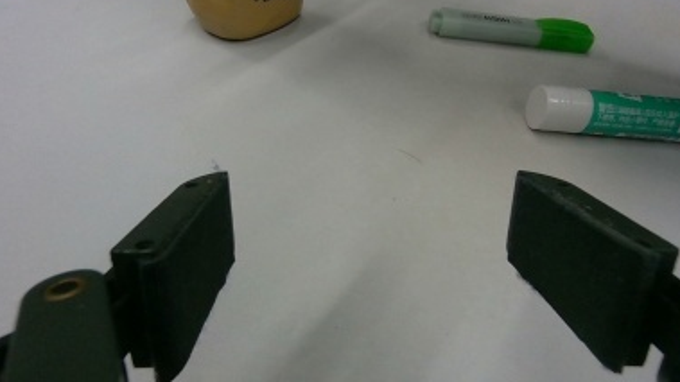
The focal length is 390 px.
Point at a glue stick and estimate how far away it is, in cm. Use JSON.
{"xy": [619, 115], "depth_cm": 21.1}
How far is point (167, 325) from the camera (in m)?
0.066
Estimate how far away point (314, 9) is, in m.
0.315
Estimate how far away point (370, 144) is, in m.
0.213
